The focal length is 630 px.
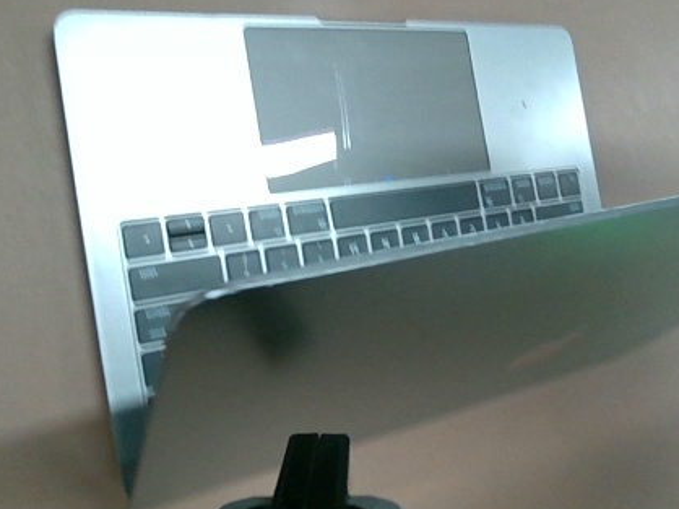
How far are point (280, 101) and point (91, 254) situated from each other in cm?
11.2

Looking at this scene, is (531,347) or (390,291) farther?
(531,347)

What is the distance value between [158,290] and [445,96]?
0.611ft

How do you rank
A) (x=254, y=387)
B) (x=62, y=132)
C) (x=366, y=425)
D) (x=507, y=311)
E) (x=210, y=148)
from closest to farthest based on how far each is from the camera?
(x=254, y=387)
(x=507, y=311)
(x=62, y=132)
(x=210, y=148)
(x=366, y=425)

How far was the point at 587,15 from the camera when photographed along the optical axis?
408 mm

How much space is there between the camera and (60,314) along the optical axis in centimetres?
26.4

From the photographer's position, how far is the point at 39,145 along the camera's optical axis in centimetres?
26.4

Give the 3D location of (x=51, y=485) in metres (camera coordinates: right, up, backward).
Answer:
(-0.116, -0.093, -0.258)

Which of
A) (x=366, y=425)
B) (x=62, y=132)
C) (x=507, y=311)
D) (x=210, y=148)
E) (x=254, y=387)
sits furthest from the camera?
(x=366, y=425)

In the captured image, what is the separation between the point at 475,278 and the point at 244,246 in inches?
5.53

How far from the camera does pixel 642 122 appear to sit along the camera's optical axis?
0.424m

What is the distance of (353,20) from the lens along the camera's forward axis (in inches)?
13.06

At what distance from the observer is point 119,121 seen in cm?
27.3

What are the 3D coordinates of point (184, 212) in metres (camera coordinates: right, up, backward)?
(-0.069, 0.019, -0.283)

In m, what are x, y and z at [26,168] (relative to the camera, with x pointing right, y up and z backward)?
(-0.129, 0.036, -0.262)

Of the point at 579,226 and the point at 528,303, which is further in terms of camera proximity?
the point at 528,303

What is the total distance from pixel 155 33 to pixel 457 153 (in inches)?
6.60

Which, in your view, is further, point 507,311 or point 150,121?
point 150,121

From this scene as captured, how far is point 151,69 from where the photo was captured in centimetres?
28.0

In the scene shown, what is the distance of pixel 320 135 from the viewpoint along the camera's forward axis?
0.313m

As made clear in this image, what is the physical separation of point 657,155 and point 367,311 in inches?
13.56

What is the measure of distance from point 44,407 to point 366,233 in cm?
16.3

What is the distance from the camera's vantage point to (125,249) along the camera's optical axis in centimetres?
27.1
